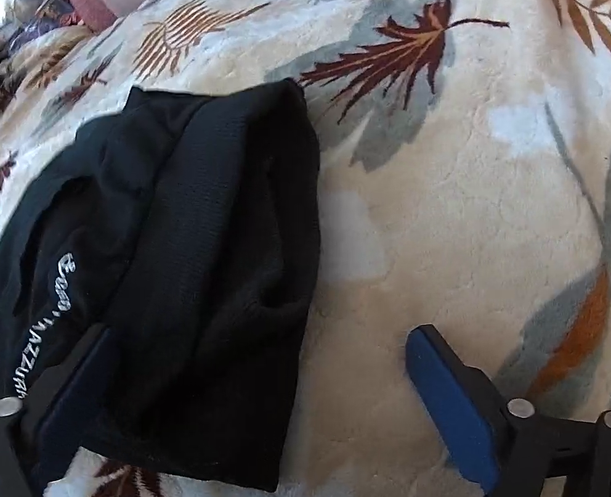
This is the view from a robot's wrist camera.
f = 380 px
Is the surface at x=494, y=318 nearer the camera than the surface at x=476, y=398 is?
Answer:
no
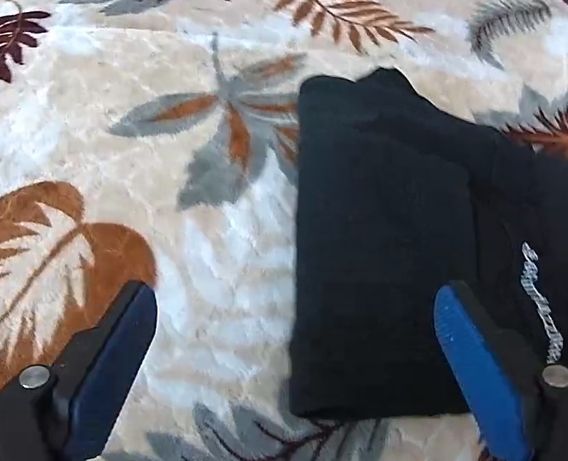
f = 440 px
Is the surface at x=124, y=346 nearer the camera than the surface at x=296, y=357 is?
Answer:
yes
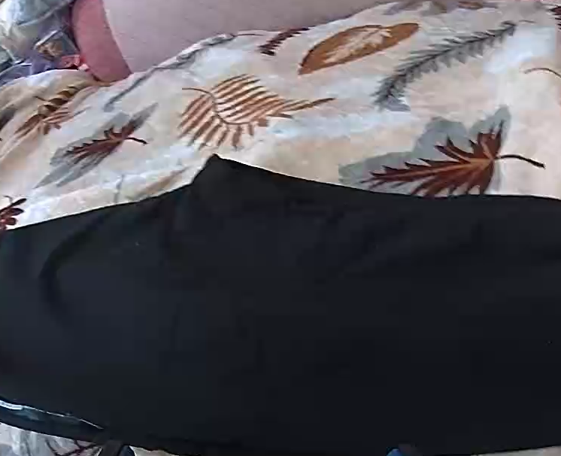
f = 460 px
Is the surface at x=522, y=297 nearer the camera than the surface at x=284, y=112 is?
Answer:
yes
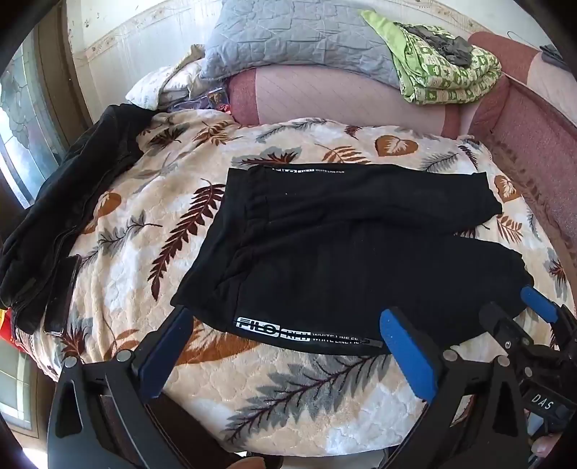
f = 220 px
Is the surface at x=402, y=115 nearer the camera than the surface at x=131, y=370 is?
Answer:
no
